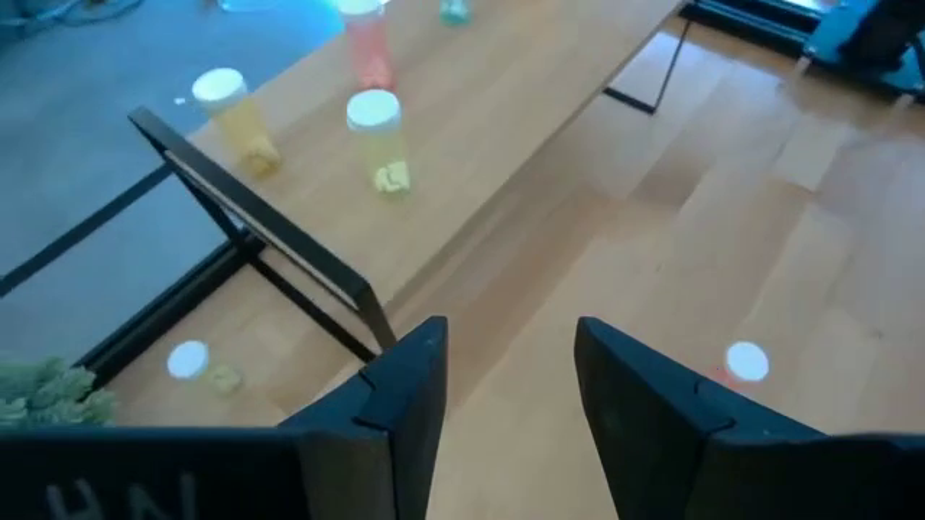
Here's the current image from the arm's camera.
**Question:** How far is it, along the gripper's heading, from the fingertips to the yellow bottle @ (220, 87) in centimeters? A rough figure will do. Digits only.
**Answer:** 17

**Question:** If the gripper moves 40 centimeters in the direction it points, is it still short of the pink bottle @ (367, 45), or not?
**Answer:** no

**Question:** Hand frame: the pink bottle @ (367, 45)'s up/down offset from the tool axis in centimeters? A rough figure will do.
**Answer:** 9 up

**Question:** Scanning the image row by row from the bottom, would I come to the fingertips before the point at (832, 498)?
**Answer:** no

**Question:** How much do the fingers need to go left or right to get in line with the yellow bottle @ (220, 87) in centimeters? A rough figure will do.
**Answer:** 14 to the left

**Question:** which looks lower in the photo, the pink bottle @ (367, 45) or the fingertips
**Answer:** the fingertips

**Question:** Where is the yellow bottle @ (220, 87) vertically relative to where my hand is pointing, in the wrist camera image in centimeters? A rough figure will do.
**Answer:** 6 up

